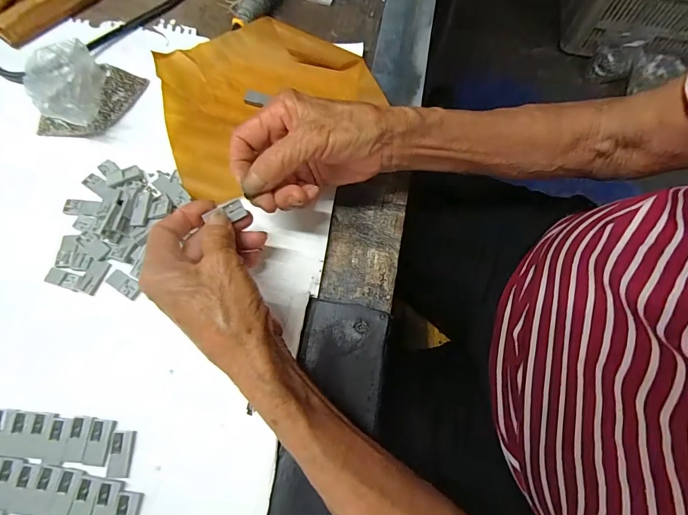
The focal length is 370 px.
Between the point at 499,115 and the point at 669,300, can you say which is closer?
the point at 669,300

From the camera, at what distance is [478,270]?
49.9 cm

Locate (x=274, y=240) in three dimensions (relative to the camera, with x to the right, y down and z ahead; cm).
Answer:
(-5.6, -1.4, 29.5)

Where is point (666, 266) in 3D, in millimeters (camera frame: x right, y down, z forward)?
(190, 6, 220)

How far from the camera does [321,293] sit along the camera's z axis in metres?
0.284

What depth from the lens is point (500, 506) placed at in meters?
0.268

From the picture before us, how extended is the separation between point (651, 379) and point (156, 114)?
1.374 feet

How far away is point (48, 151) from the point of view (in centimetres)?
33.6

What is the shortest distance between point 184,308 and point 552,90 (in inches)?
58.69

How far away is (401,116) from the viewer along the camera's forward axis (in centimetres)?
24.8

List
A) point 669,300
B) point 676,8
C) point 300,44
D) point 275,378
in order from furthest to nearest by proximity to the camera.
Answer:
point 676,8, point 300,44, point 669,300, point 275,378

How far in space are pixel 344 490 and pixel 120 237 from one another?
0.244 m

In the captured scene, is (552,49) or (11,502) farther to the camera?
(552,49)

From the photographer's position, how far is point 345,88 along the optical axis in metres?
0.359

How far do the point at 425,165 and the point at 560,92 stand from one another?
1.315m

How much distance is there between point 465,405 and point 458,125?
244mm

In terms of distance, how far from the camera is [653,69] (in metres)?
1.220

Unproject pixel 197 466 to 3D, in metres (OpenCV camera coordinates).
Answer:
(-0.095, 0.136, 0.239)

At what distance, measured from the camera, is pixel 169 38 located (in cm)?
39.3

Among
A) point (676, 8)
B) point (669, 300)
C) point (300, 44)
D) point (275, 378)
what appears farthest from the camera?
point (676, 8)

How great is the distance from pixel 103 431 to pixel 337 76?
351 millimetres

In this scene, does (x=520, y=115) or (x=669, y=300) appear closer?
(x=669, y=300)

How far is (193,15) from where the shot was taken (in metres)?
0.403
